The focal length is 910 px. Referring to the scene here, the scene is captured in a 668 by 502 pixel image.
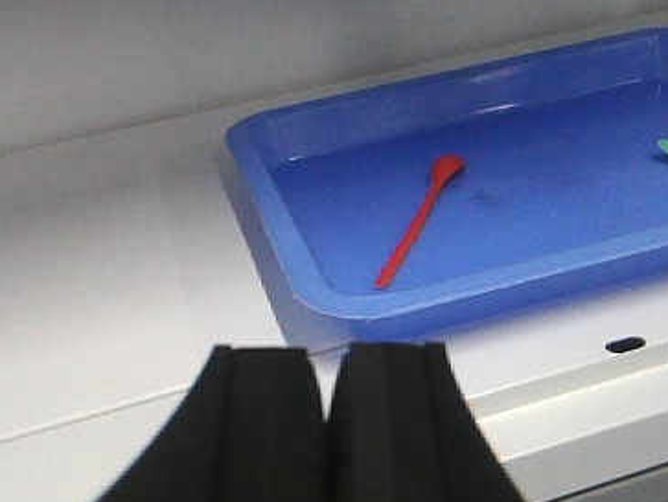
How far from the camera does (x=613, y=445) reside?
338 millimetres

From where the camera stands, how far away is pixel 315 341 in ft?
1.299

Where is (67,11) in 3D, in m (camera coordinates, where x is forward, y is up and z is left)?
(0.648, 0.173, 0.193)

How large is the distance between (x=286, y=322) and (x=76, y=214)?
204 mm

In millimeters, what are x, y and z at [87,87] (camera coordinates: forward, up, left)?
(673, 122, 185)

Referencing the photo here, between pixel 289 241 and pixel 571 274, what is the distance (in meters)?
0.126

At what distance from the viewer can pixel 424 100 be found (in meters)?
0.587

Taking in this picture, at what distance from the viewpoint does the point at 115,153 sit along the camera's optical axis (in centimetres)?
64.2

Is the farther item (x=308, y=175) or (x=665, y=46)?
(x=665, y=46)

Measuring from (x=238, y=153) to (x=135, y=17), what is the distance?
20.4cm

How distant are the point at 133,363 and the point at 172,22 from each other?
348 mm

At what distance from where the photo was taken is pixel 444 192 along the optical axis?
19.81 inches

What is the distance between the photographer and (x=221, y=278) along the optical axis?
457 millimetres

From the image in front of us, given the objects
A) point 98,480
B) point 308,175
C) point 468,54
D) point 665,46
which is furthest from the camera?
point 468,54

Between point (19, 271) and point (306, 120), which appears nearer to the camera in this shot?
point (19, 271)

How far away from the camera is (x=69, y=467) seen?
13.65 inches

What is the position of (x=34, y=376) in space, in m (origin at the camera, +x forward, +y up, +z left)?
(0.404, -0.054, 0.131)

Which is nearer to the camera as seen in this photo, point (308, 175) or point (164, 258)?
point (164, 258)

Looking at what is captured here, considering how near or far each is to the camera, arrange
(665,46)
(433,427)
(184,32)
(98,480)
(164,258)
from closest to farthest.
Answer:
(433,427), (98,480), (164,258), (665,46), (184,32)

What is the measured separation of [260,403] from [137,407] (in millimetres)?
284

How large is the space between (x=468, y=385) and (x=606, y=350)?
2.24 inches

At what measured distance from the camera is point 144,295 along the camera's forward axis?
1.487 ft

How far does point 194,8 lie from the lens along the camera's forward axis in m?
0.670
